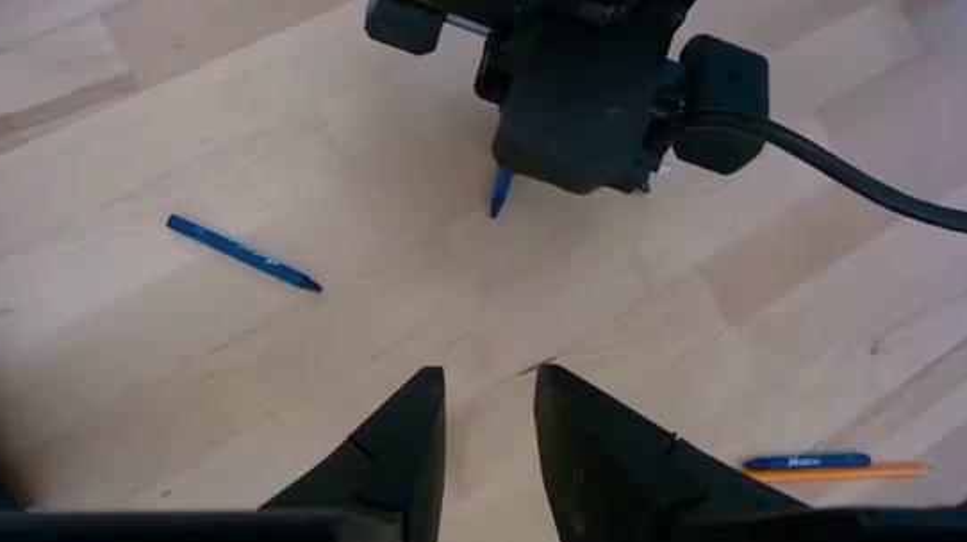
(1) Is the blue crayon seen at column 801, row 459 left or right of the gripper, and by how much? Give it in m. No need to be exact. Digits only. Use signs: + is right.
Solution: +0.22
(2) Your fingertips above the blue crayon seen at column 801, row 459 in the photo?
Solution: yes
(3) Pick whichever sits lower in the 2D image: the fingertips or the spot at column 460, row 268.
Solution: the fingertips
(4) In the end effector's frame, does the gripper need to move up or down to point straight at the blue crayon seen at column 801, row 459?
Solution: down
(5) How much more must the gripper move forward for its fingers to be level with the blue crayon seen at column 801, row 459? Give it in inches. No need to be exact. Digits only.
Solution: 8
